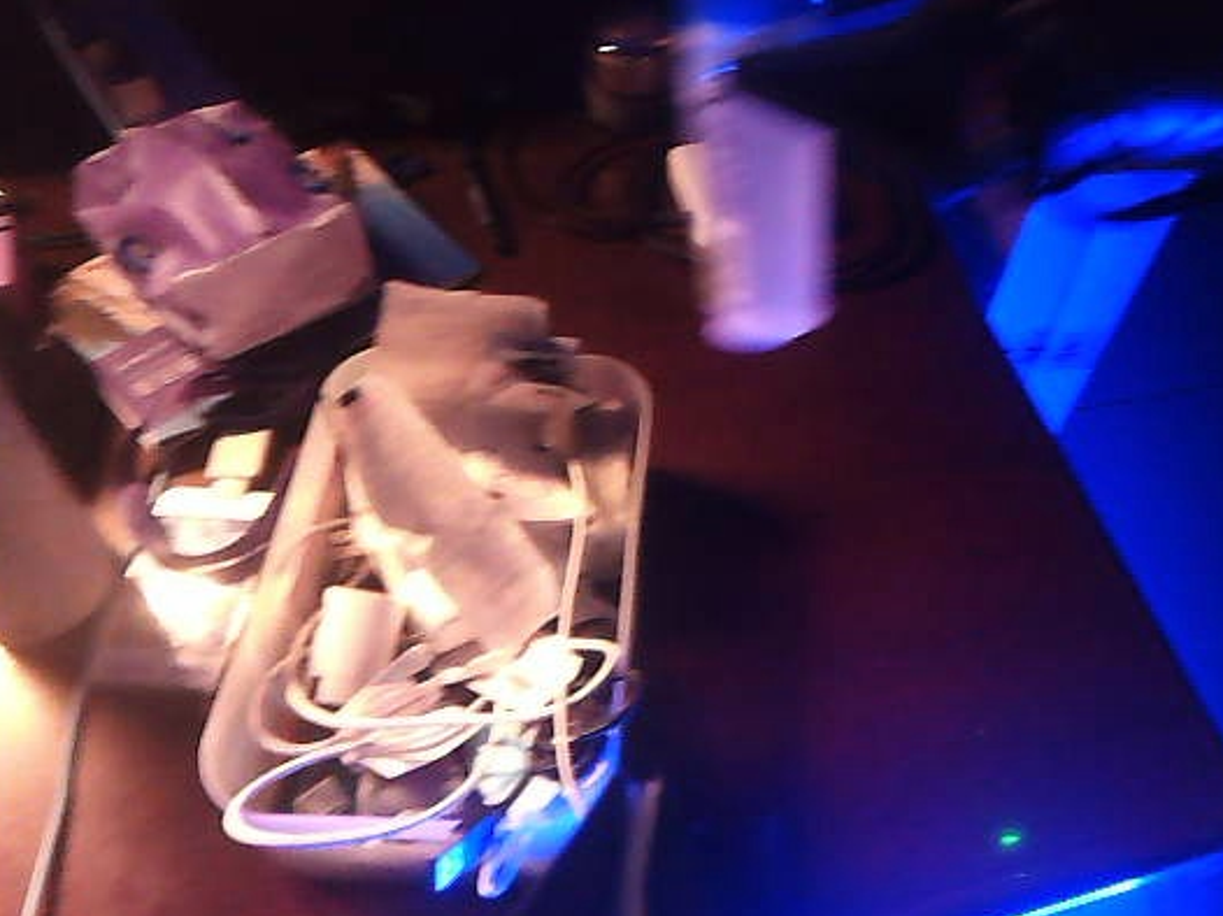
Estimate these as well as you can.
What's the actual width across the purple bag?
=> 139 mm.
please estimate depth for the purple bag
=> 542 mm.
